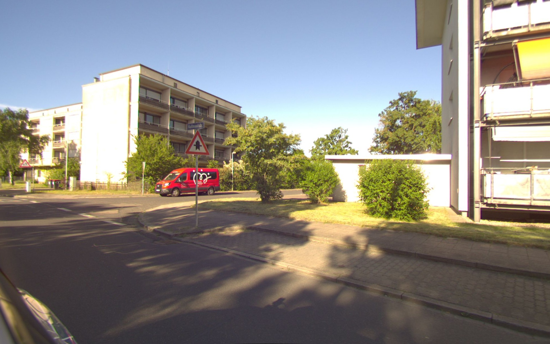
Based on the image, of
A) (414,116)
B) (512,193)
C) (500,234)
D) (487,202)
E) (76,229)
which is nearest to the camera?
(500,234)

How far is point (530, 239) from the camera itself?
6341mm

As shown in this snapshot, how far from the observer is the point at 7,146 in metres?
35.7

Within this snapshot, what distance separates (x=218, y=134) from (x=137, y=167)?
19.9 metres

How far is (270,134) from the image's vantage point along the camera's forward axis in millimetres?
14427

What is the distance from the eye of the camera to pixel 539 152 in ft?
35.1

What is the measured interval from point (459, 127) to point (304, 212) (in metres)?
7.10

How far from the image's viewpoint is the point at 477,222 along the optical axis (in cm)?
988

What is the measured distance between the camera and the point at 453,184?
44.8 ft

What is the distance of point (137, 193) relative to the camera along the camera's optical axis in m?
25.5

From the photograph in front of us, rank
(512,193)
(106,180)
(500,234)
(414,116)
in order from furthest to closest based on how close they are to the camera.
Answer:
(414,116) → (106,180) → (512,193) → (500,234)

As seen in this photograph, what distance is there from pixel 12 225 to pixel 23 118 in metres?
43.0

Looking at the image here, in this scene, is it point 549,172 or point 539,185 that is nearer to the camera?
point 539,185

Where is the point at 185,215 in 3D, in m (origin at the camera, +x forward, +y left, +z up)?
(11.74, 3.51, -1.76)

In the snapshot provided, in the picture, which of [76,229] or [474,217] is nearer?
[76,229]

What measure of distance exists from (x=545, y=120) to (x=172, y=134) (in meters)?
32.8

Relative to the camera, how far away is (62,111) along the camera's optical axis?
51264mm

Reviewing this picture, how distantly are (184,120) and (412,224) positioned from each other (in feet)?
112

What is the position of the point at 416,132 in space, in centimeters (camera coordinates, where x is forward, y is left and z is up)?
(4409, -2250, 582)

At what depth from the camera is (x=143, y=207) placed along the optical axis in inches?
617

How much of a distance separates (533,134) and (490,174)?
1.77m

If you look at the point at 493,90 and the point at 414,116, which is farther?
the point at 414,116

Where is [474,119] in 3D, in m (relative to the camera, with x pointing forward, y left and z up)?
(11.01, -7.85, 1.92)
